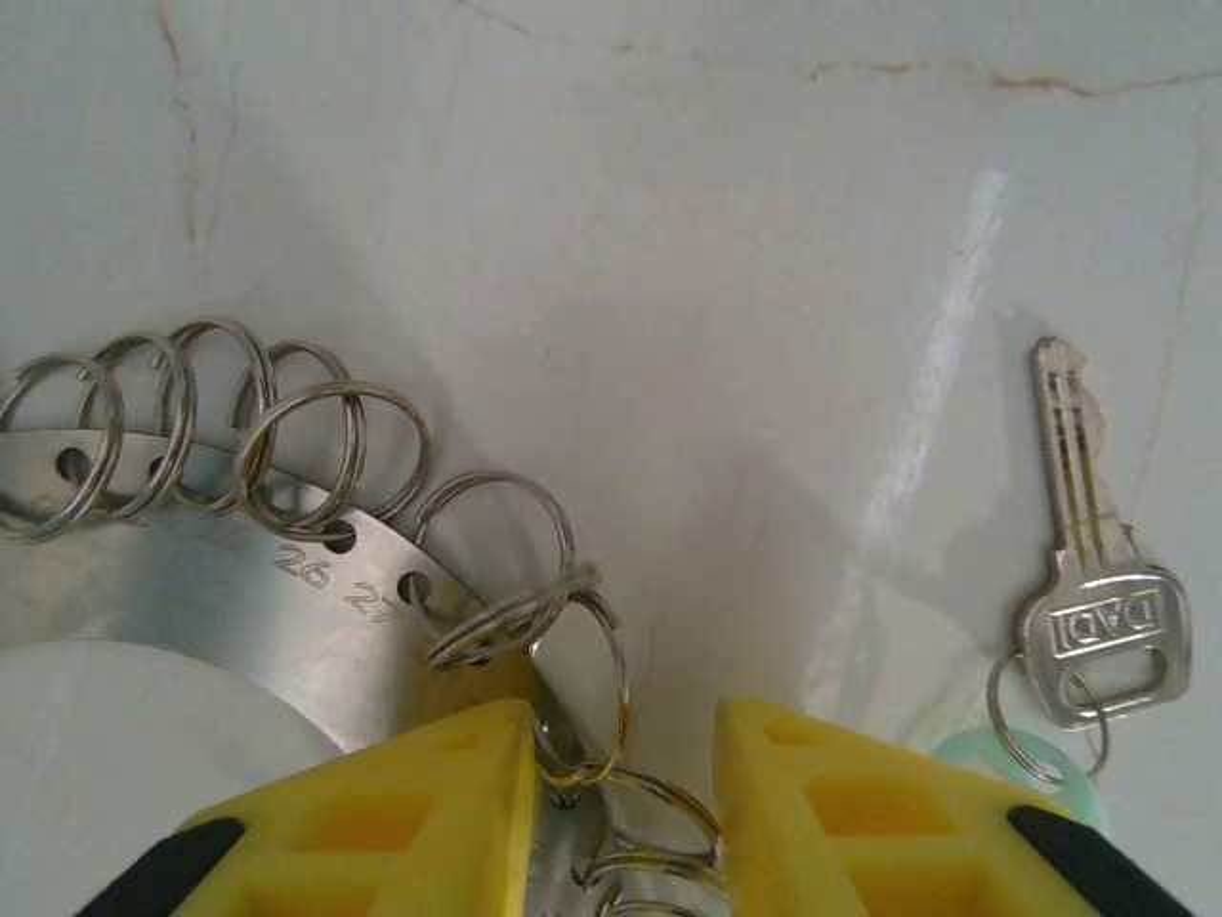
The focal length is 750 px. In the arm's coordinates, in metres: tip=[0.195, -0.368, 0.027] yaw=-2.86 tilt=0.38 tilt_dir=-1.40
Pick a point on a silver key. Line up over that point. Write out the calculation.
Silver key: at (1104, 602)
Where the gripper would land: (621, 710)
Offset right in the picture ≈ 0.065 m
Offset up in the picture ≈ 0.013 m
Picture right, in the arm's axes = (cos(yaw), sin(yaw)) = (cos(-2.86), sin(-2.86)) = (-0.961, -0.278)
Picture up, in the arm's axes = (-sin(yaw), cos(yaw)) = (0.278, -0.961)
Move = offset right × picture right + offset up × picture up = 0.065 × (-0.961, -0.278) + 0.013 × (0.278, -0.961) = (-0.059, -0.031) m
Target = tip + move = (0.195, -0.368) + (-0.059, -0.031) = (0.136, -0.399) m
Length of the move = √((-0.059)² + (-0.031)²) = 0.067 m
Already lined up (within 0.02 m)? 0.067 ≥ 0.02, so no
